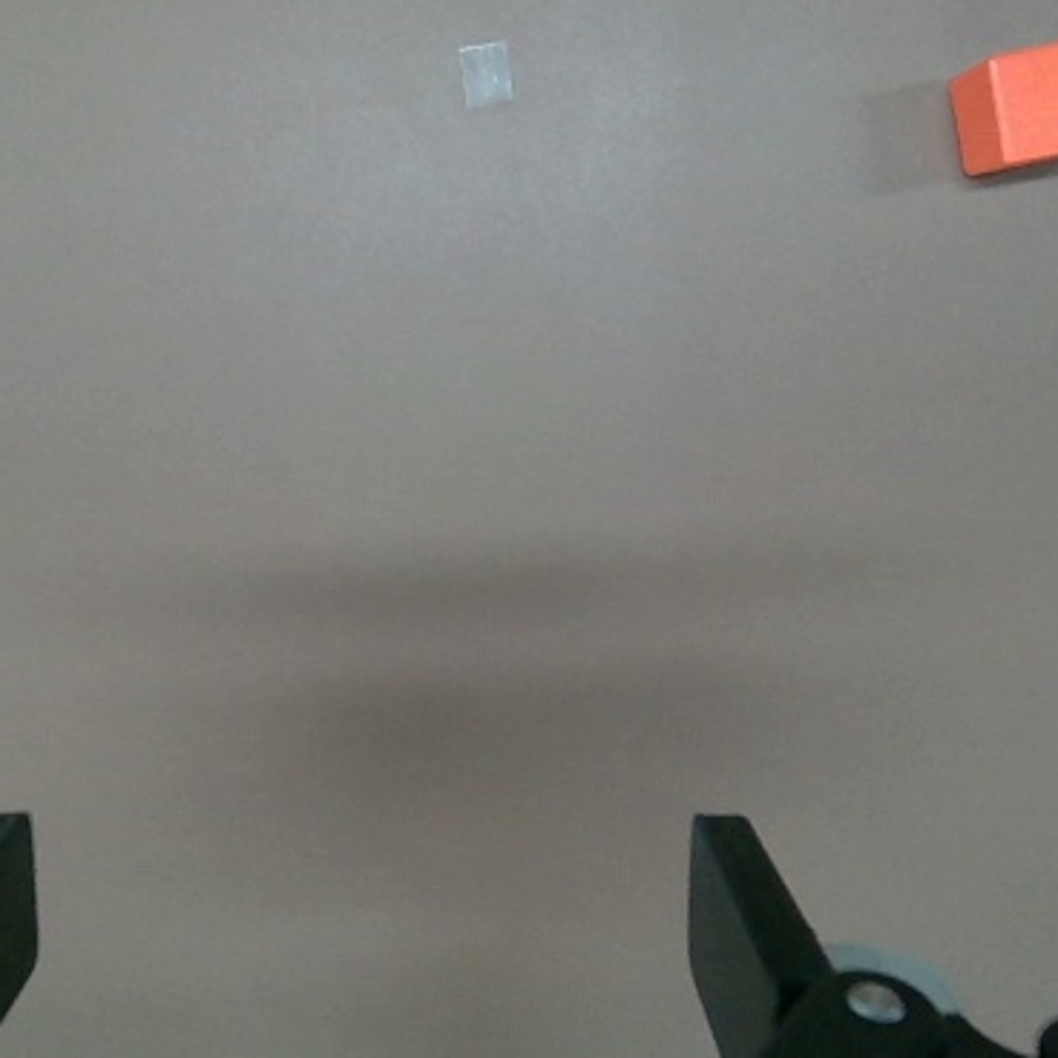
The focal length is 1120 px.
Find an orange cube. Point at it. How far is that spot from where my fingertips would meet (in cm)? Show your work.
Where the fingertips would meet: at (367, 837), depth ≈ 16.4 cm
Orange cube: at (1033, 102), depth ≈ 50.1 cm
Forward = object depth - fingertip depth = 50.1 - 16.4 = 33.7 cm
Right of the fingertips ≈ 28.0 cm
Down from the fingertips ≈ -20.4 cm
Distance = √(forward² + right² + down²) = √(33.7² + 28.0² + (-20.4)²) = 48.3 cm
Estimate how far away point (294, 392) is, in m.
0.578
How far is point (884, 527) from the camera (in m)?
0.563
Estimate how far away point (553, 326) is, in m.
0.565
